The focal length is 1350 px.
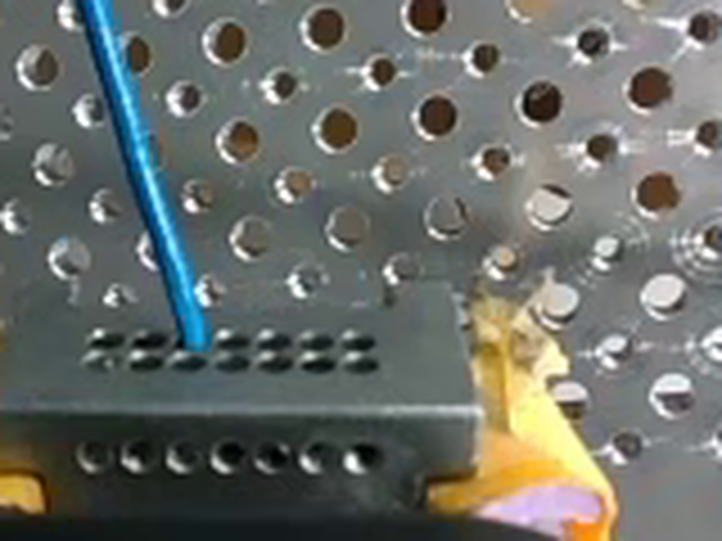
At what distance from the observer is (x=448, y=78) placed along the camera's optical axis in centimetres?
26.7

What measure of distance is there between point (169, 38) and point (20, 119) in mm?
36

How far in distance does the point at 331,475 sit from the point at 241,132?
0.524ft

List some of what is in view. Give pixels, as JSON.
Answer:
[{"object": "dark grey block connector", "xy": [223, 385]}]

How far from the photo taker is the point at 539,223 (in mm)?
272

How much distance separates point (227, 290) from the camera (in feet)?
0.920

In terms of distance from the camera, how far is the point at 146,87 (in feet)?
0.897

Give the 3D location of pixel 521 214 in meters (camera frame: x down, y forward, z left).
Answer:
(-0.011, 0.271, -0.031)

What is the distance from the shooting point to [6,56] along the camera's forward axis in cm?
27.5

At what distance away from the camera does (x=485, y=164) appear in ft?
0.893

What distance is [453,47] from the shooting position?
26.6cm

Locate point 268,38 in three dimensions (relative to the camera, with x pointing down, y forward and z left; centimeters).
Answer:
(-4.6, 26.9, 1.8)

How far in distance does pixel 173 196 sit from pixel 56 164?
27mm

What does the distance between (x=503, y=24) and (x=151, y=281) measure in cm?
8.8

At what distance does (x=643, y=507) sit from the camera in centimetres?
28.1
